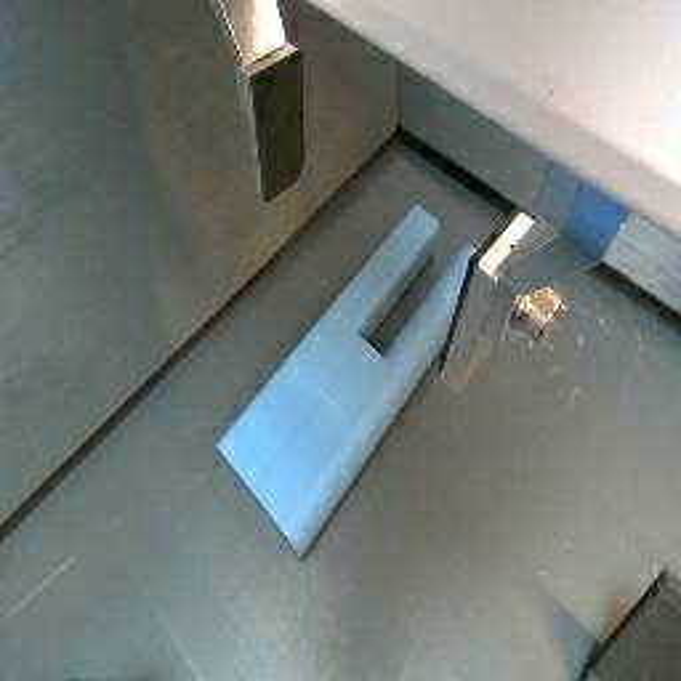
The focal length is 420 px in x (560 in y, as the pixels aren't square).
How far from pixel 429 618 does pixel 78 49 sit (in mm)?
242

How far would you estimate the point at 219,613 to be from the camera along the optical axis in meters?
0.172

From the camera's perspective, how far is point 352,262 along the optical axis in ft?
0.824

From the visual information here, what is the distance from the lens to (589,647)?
16.4 cm

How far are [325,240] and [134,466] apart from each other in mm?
143

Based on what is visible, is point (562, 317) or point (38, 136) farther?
point (562, 317)

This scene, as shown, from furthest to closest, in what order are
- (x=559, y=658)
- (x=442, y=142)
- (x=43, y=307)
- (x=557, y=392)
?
(x=442, y=142) > (x=557, y=392) > (x=43, y=307) > (x=559, y=658)

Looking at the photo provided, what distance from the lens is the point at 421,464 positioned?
19.8cm

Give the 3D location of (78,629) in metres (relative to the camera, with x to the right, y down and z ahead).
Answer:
(-0.105, 0.089, 0.171)

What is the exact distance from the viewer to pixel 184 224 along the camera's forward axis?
0.216 m

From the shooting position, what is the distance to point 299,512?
17.0 centimetres

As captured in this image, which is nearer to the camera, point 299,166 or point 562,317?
point 299,166

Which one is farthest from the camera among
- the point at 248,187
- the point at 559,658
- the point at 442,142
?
the point at 442,142

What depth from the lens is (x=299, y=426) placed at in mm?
186

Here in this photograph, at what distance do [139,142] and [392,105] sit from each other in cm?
16.7

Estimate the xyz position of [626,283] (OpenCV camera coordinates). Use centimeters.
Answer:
(17.0, -2.6, 23.8)

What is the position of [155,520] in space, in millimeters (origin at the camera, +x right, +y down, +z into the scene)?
(-81, 61, 189)

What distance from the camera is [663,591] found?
0.141 m

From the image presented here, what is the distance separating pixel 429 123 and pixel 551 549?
0.206m

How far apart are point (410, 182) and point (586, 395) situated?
14.4 centimetres

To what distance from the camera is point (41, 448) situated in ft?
0.616

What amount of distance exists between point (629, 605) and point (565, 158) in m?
0.172

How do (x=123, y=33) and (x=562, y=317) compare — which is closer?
(x=123, y=33)
